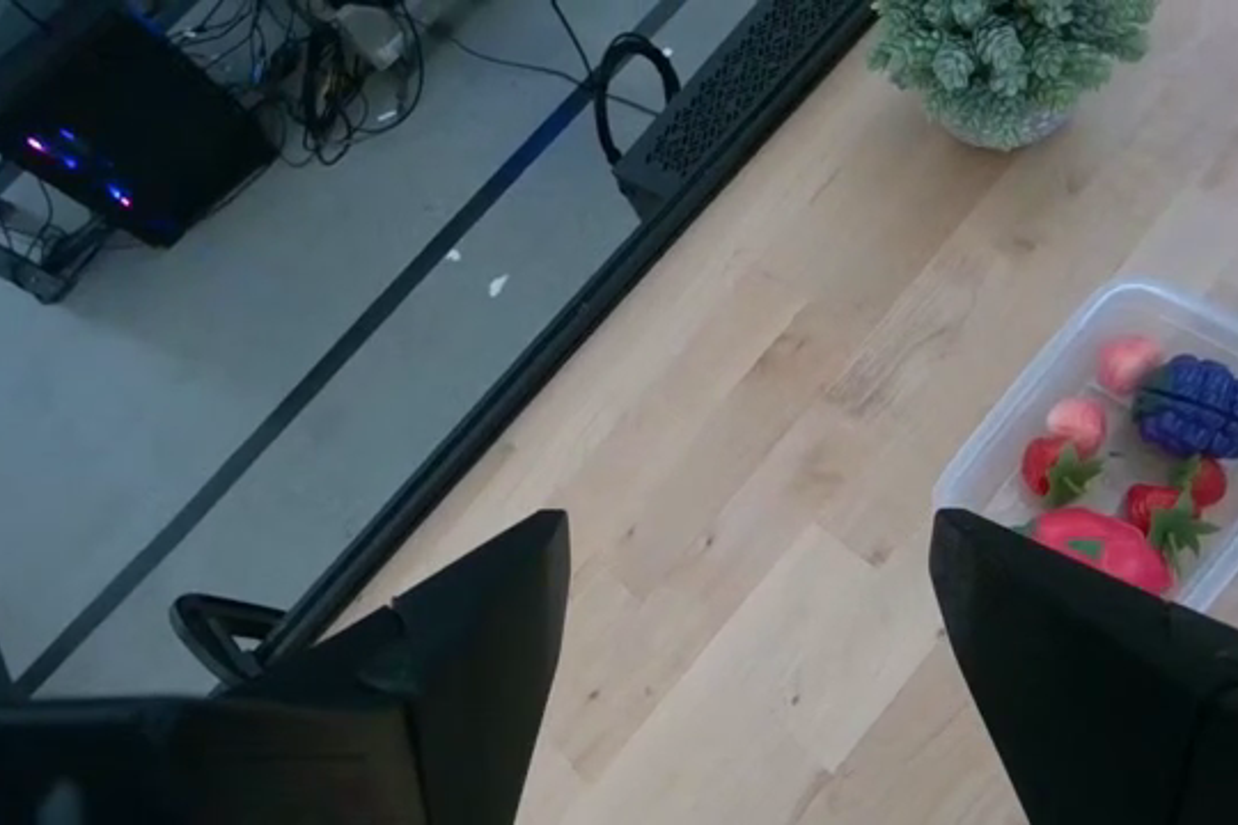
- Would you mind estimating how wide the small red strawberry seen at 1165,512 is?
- Just about 2.8 cm.
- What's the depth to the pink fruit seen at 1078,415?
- It's about 38.5 cm away.
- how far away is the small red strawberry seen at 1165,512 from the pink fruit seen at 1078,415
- approx 6.3 cm
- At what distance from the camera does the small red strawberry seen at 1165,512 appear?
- About 34.8 cm.
